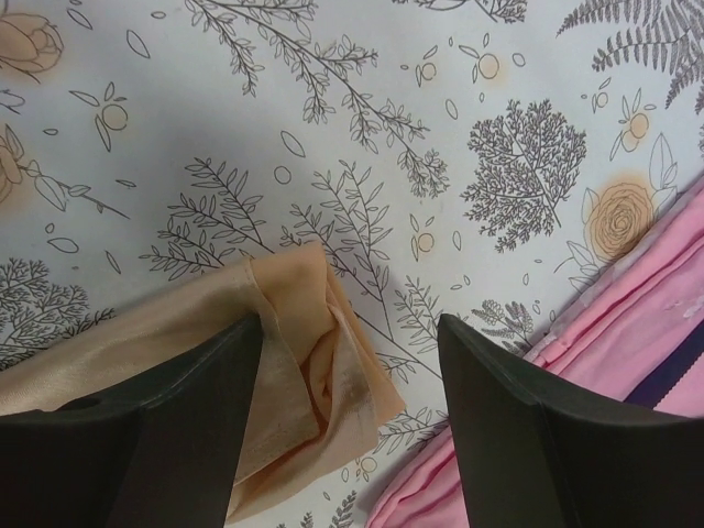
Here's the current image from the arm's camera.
(1) What depth does the camera see the napkin at (x=292, y=298) at?
A) 5.6 inches B) 19.1 inches C) 10.3 inches
Solution: A
(2) Is it the case that pixel (x=227, y=53) lies farther from the camera than the knife at (x=673, y=373)?
A) No B) Yes
Solution: A
(3) Which has the larger depth value, pixel (x=30, y=304) or pixel (x=580, y=212)?
A) pixel (x=580, y=212) B) pixel (x=30, y=304)
Solution: A
(4) How much distance separates the camera from pixel (x=145, y=394)?
A) 3.1 inches B) 4.6 inches
Solution: A
(5) Pixel (x=600, y=127) is how far from the camera?
A) 4.7 inches B) 3.0 inches C) 7.3 inches
Solution: C
